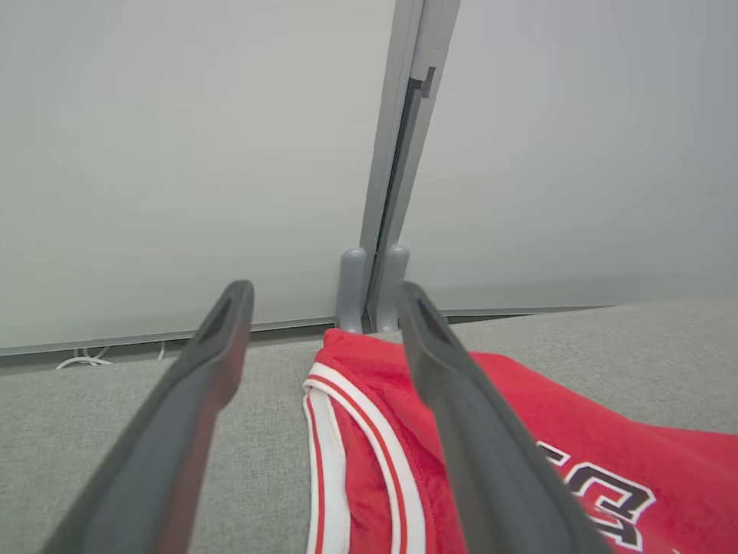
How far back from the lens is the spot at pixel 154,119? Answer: ~37.9 cm.
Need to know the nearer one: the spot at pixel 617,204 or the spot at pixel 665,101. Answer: The spot at pixel 665,101.
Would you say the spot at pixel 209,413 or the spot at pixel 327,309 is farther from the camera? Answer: The spot at pixel 327,309.
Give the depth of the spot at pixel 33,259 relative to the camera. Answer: ~45.9 cm.
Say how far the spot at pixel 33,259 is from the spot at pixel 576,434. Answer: ~63.0 cm.
